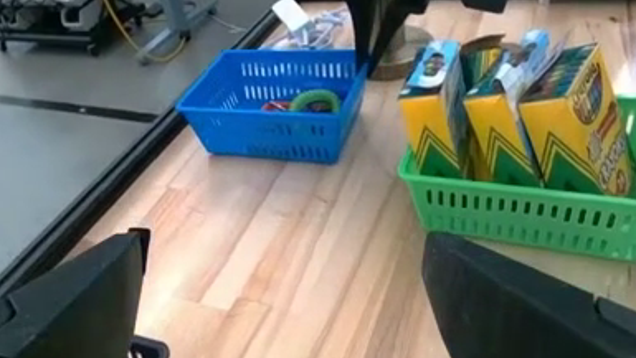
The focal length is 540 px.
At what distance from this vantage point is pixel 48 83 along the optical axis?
263.0cm

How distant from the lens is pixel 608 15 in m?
0.603

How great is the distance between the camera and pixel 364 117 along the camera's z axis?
51.0 centimetres

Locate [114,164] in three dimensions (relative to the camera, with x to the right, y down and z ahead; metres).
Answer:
(-0.187, -0.013, 0.469)

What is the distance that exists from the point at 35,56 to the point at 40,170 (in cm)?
130.3

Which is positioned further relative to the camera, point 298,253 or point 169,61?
point 169,61

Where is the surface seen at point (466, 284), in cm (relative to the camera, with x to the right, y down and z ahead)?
(2.4, 1.8, 9.5)

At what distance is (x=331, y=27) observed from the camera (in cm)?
64.2

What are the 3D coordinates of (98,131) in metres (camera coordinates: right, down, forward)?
(-0.944, -0.205, 2.183)

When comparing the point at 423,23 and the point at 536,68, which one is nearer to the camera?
the point at 536,68

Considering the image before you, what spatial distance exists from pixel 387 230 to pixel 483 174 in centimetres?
7.4

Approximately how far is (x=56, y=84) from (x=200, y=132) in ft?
8.196

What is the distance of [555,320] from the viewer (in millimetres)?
75

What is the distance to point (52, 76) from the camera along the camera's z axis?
2.679 meters

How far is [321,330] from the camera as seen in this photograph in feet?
1.087

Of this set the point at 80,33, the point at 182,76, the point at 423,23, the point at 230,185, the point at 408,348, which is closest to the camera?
the point at 408,348

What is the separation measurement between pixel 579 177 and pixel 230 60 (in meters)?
0.324

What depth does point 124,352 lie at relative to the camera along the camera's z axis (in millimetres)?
93

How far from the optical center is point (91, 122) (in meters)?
2.240

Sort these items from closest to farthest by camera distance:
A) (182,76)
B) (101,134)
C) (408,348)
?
(408,348), (101,134), (182,76)

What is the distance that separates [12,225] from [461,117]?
71.61 inches

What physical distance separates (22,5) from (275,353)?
313.5 centimetres

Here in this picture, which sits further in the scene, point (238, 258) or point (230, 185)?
point (230, 185)
